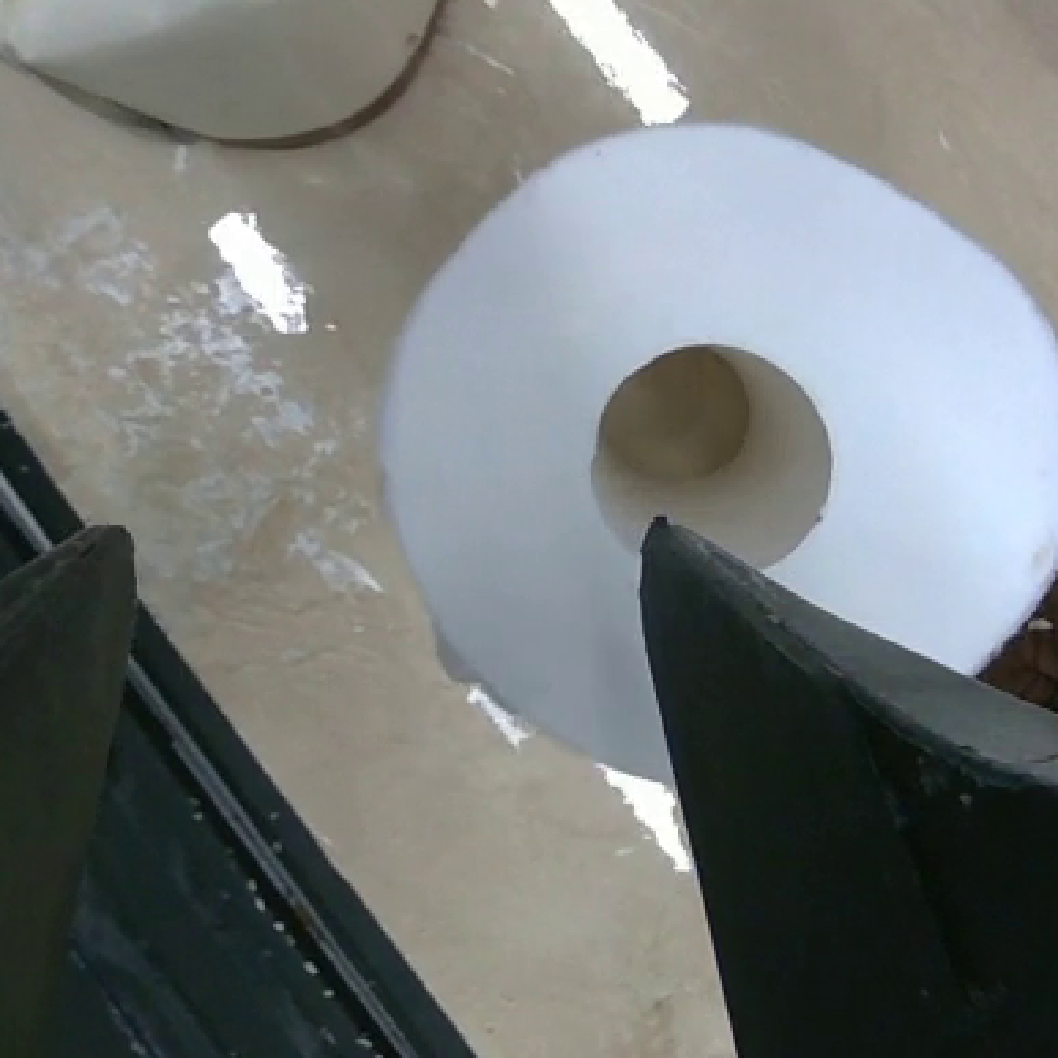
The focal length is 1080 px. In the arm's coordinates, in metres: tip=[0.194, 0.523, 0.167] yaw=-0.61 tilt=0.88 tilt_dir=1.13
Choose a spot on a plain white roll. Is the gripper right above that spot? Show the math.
Plain white roll: pixel (898, 485)
Spot straight below the gripper: (423, 522)
Offset right in the image ≈ 0.074 m
Offset up in the image ≈ 0.007 m
Image right, in the arm's axes = (cos(yaw), sin(yaw)) = (cos(-0.61), sin(-0.61)) = (0.820, -0.573)
Image up, in the arm's axes = (-sin(yaw), cos(yaw)) = (0.573, 0.820)
Move = offset right × image right + offset up × image up = 0.074 × (0.820, -0.573) + 0.007 × (0.573, 0.820) = (0.065, -0.037) m
Goal = tip + move = (0.194, 0.523) + (0.065, -0.037) = (0.259, 0.486) m
Length of the move = √(0.065² + (-0.037)²) = 0.075 m
Lined up (within 0.02 m)? 0.075 ≥ 0.02, so no
